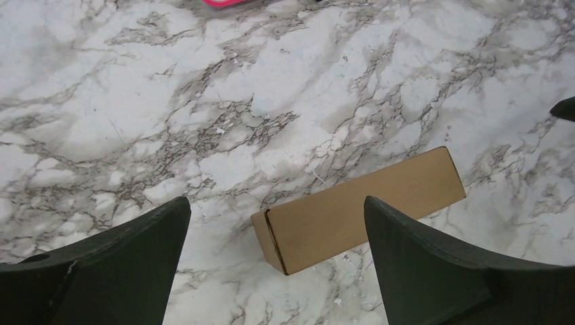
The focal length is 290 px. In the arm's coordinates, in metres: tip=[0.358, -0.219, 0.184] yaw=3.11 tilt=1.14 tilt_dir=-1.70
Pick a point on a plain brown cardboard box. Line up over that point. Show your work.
Plain brown cardboard box: at (310, 228)
Going straight down, the gripper lands at: (250, 222)
Error right in the image ≈ 0.039 m
Error up in the image ≈ -0.009 m
Image right, in the arm's axes = (cos(yaw), sin(yaw)) = (cos(3.11), sin(3.11)) = (-1.000, 0.032)
Image up, in the arm's axes = (-sin(yaw), cos(yaw)) = (-0.032, -1.000)
Move = error right × image right + error up × image up = 0.039 × (-1.000, 0.032) + (-0.009) × (-0.032, -1.000) = (-0.039, 0.010) m
Target = tip + move = (0.358, -0.219) + (-0.039, 0.010) = (0.319, -0.209) m
Length of the move = √((-0.039)² + 0.010²) = 0.040 m
Lined up before moving (within 0.02 m)? 0.040 ≥ 0.02, so no
